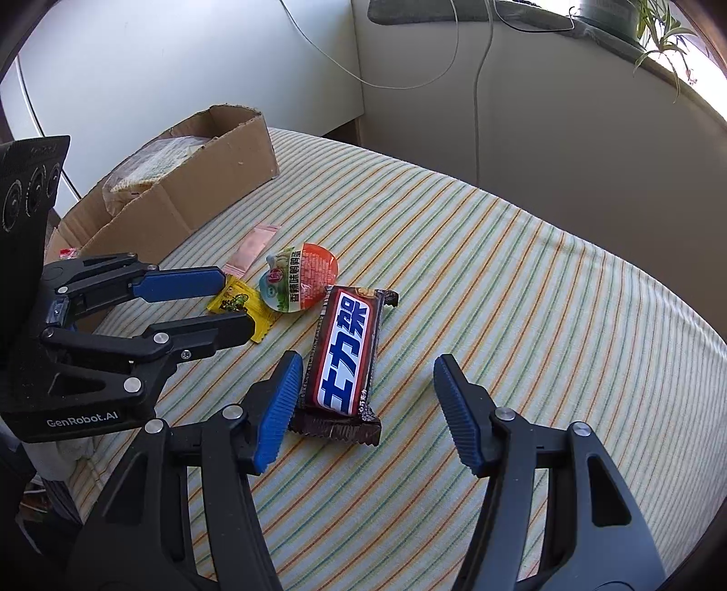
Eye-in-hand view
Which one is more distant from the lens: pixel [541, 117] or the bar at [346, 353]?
pixel [541, 117]
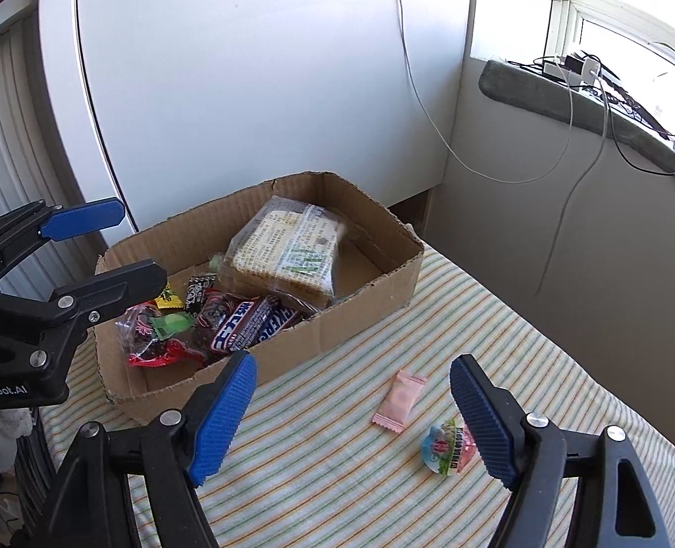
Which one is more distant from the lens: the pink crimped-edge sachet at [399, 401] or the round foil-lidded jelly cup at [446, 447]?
the pink crimped-edge sachet
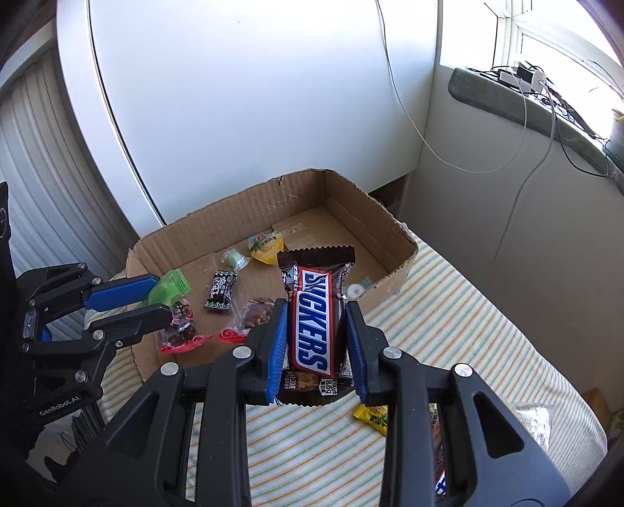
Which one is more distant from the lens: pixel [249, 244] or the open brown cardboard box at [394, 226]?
pixel [249, 244]
